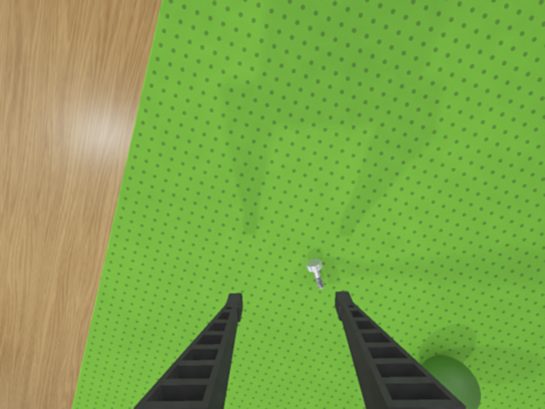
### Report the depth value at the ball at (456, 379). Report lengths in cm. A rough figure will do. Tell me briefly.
Maybe 21 centimetres.

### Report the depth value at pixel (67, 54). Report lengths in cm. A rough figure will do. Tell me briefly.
Maybe 102 centimetres.

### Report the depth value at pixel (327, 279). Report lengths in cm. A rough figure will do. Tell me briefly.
Maybe 22 centimetres.

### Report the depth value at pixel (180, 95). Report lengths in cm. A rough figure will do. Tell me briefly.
Maybe 18 centimetres.

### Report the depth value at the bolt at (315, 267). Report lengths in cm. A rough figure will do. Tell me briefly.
Maybe 20 centimetres.

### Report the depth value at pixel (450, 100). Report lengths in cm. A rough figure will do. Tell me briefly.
Maybe 18 centimetres.

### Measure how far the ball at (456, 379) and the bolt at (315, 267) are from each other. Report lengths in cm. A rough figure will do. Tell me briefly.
~14 centimetres

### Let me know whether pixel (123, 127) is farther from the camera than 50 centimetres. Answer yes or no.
Yes.

